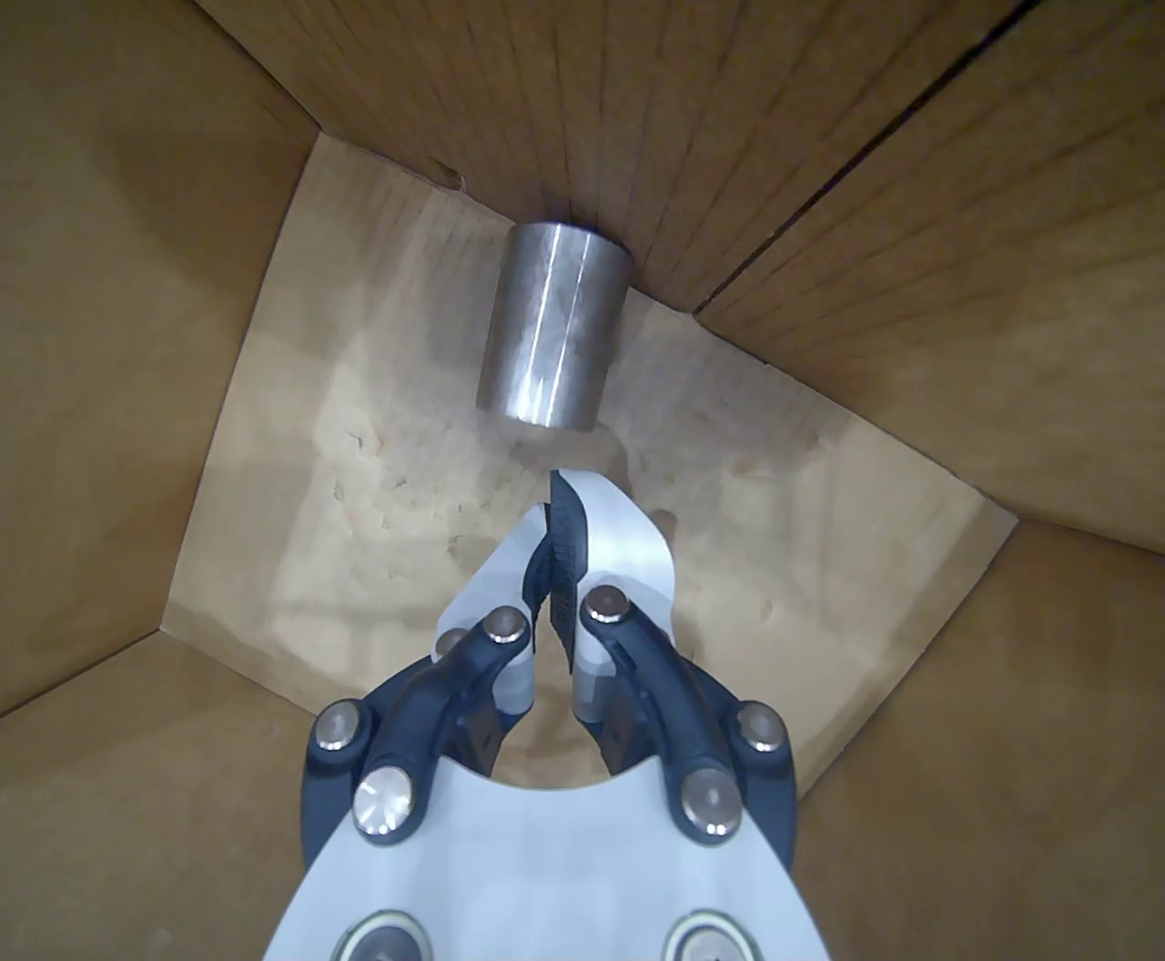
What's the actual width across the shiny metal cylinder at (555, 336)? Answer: 1.4 in
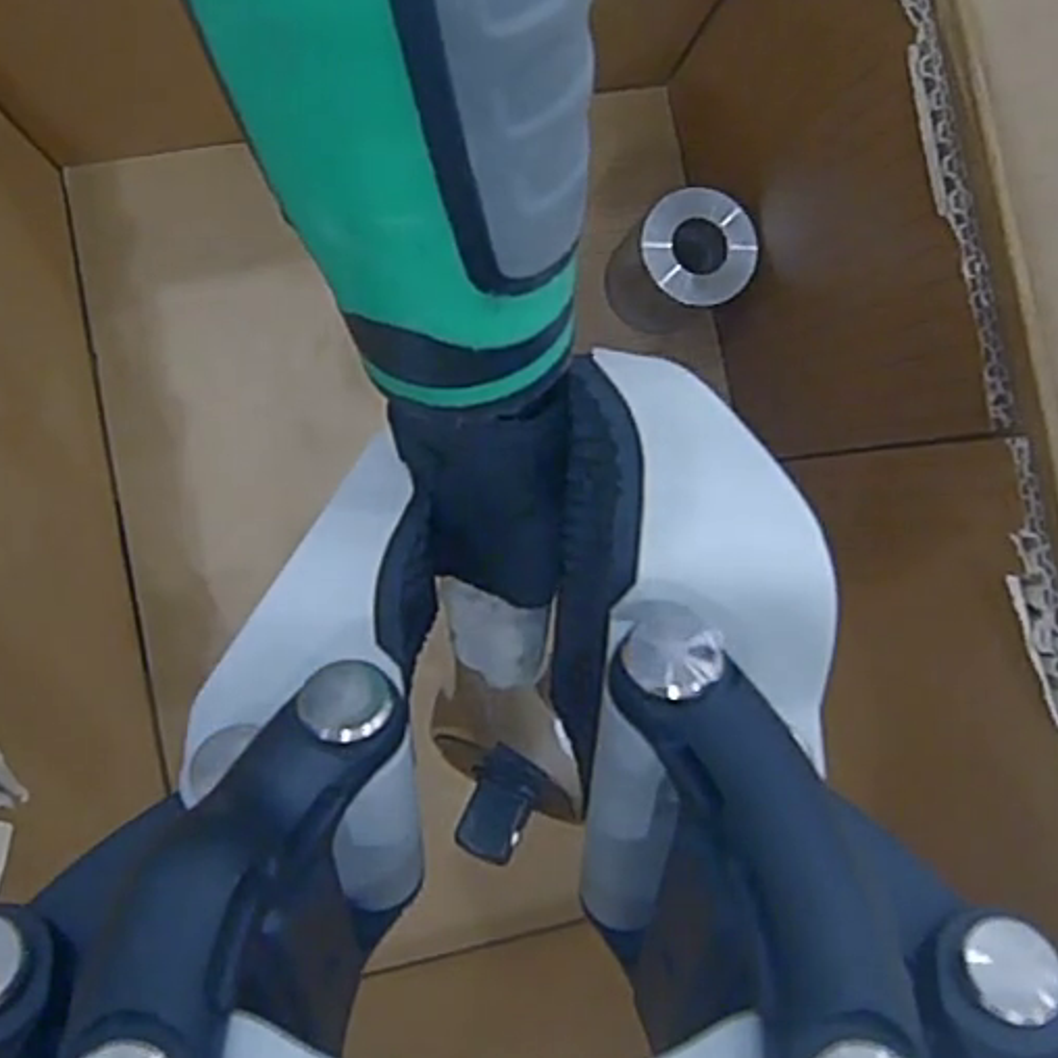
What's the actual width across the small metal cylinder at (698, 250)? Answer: 1.4 in
